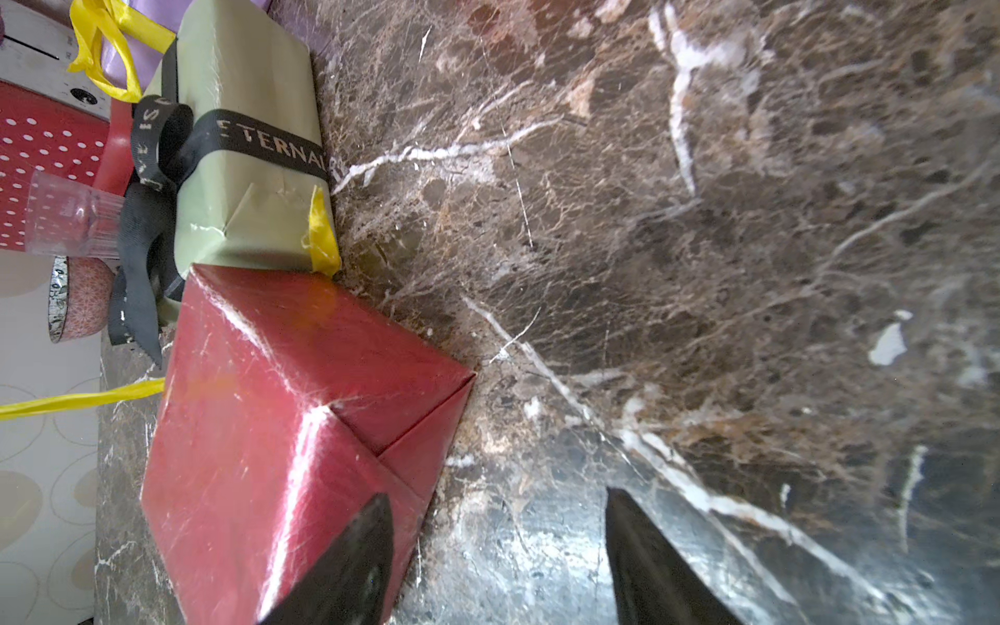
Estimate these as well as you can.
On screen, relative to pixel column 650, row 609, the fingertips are higher.
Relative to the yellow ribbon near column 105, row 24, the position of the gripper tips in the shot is lower.
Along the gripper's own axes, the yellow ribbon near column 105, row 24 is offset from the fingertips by 29.9 cm to the left, 15.0 cm up and 26.1 cm forward.
